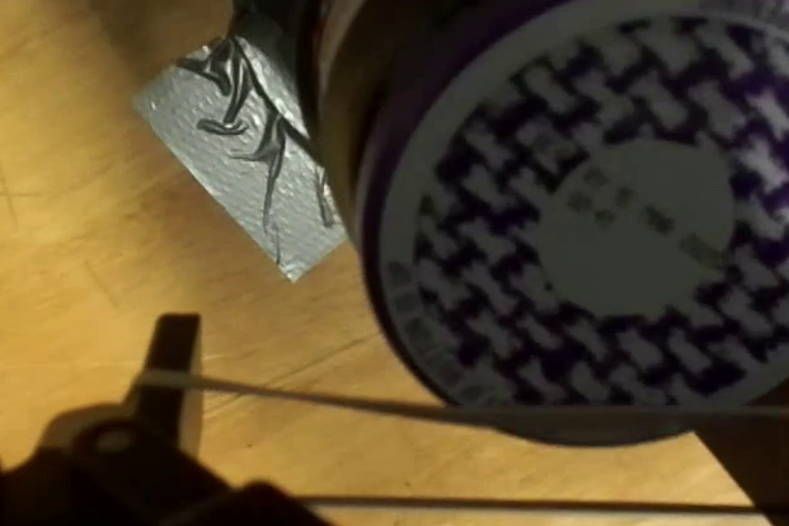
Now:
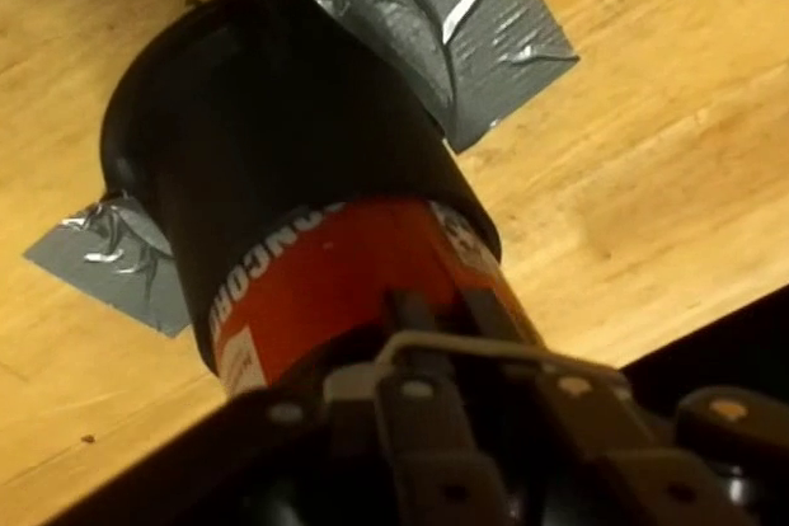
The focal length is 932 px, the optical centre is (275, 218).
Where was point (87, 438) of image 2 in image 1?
hidden
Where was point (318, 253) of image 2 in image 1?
moved
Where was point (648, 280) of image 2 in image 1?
out of view
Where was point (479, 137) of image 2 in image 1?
hidden
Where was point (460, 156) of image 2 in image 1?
hidden
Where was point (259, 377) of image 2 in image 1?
moved
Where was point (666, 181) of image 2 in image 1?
out of view
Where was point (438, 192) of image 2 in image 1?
moved
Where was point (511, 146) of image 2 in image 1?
hidden
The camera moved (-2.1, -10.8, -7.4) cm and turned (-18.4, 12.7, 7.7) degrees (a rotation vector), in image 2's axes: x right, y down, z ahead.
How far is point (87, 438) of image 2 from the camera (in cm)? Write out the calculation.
Same point in image 1: hidden, so can't triangulate
Depth ≈ 36.8 cm
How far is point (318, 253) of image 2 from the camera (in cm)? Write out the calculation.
Same point in image 1: it moved, so can't triangulate
Depth ≈ 19.1 cm
